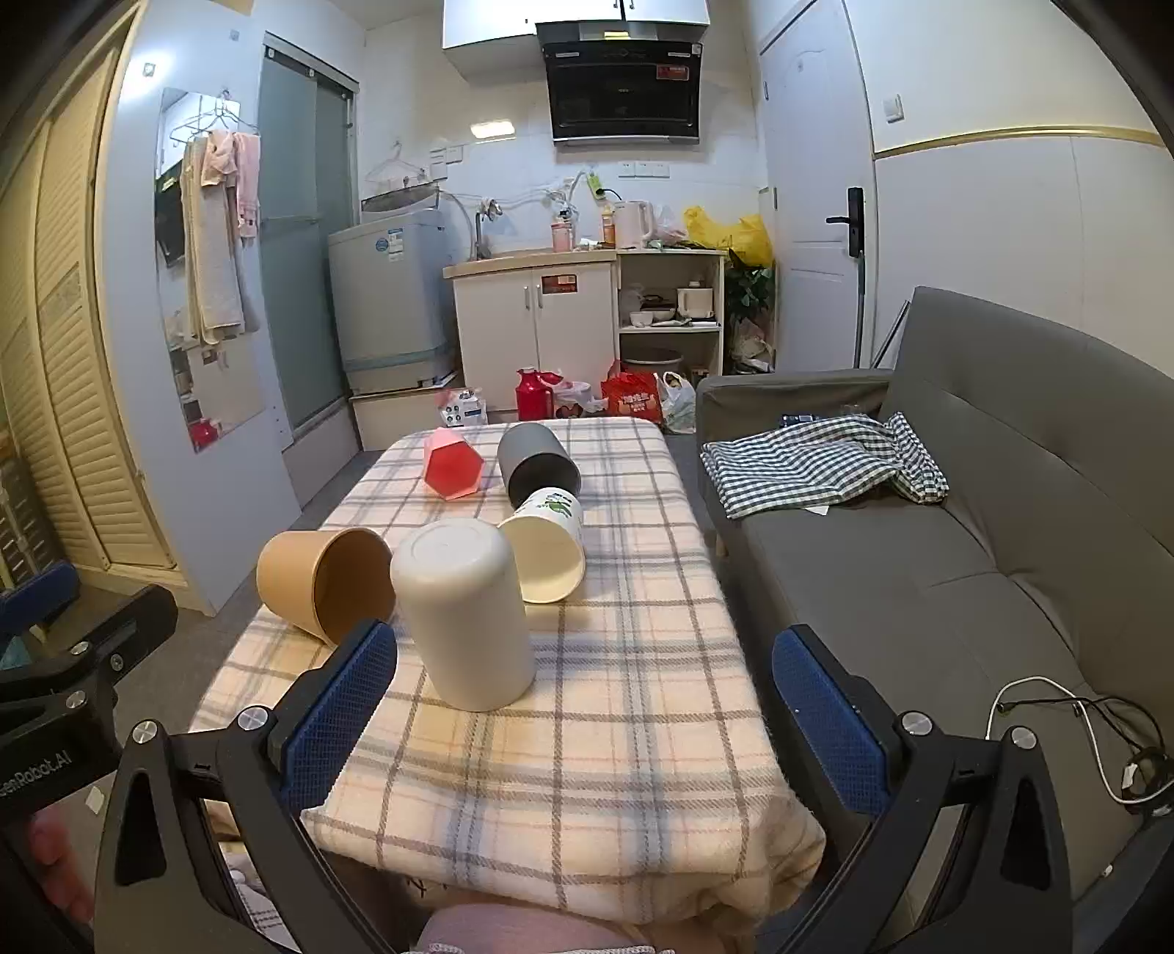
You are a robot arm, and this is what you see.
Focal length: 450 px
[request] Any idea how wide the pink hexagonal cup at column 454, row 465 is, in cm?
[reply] approximately 8 cm
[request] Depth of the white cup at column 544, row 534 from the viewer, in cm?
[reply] approximately 32 cm
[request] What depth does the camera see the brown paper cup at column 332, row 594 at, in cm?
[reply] approximately 34 cm
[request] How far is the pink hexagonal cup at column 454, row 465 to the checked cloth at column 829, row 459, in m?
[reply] approximately 0.76 m
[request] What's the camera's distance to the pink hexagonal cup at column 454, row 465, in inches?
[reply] approximately 19 in
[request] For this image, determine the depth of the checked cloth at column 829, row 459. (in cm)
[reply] approximately 85 cm
